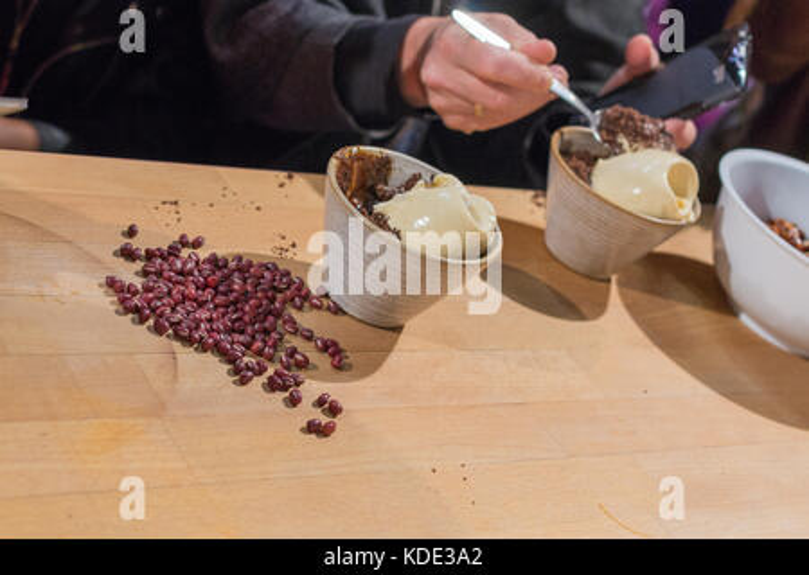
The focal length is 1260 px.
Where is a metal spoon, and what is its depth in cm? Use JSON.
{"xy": [554, 81], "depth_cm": 73.7}
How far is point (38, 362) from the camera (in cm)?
57.5
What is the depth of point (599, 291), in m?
0.748
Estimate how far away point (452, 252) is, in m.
0.619
